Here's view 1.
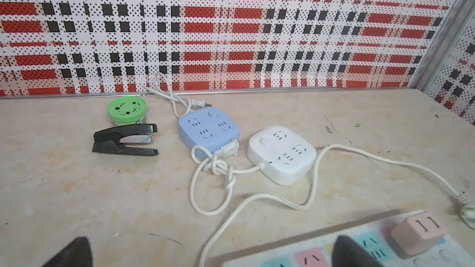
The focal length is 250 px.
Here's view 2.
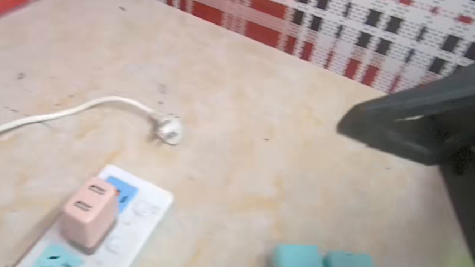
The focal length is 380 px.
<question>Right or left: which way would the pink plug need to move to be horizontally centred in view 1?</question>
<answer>left</answer>
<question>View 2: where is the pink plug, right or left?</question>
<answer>left</answer>
